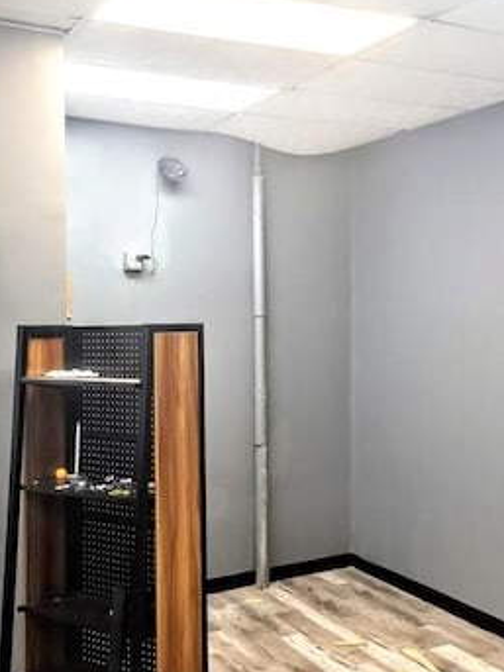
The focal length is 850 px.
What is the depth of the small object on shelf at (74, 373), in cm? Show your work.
Endpoints: (42, 374), (100, 374)
Actual size ≈ 19.7 cm
Apparent size = 100 - 42 = 58 px
Distance from the camera = focal length * actual size / apparent size = 850 * 19.7 / 58 = 288.7 cm
